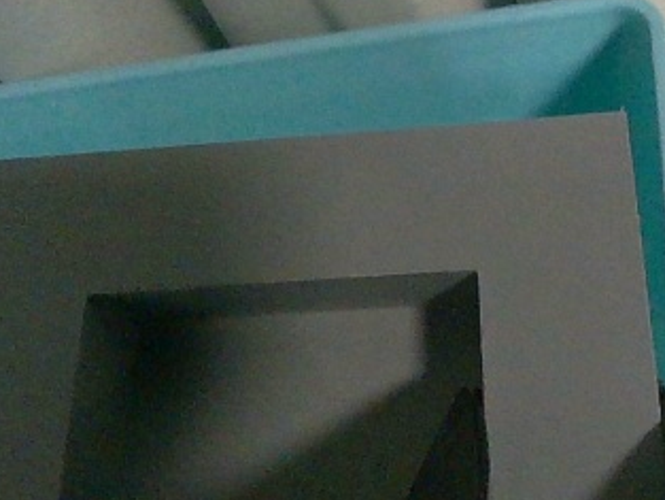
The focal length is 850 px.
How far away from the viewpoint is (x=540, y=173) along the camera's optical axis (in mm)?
96

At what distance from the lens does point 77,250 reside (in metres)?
0.107

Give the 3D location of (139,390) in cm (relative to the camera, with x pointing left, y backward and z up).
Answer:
(2.4, -11.3, -1.8)

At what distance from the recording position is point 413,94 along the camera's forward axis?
0.216m

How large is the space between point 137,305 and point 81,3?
0.513ft

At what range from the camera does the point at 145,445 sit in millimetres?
111

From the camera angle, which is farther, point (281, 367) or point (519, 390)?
point (281, 367)

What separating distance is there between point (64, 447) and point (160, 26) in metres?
0.176

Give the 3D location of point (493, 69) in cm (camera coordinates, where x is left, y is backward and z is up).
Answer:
(-4.0, -20.4, 4.5)

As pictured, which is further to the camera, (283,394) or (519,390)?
(283,394)

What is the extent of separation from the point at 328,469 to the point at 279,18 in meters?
0.160

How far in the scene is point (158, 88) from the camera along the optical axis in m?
0.230

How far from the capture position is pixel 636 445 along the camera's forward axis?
0.084 meters

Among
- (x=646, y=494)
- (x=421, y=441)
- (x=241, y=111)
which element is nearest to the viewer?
(x=646, y=494)

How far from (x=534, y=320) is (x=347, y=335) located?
2.7 cm

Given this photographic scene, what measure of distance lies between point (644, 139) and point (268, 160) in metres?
0.100

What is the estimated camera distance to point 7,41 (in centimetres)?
24.2

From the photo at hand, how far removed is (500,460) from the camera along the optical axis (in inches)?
3.43

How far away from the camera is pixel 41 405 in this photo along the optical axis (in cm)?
10.2

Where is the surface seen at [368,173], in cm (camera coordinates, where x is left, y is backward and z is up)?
(-0.4, -10.1, 0.9)

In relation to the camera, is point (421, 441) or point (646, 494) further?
point (421, 441)

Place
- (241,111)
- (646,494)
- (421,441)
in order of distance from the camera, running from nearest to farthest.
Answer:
1. (646,494)
2. (421,441)
3. (241,111)
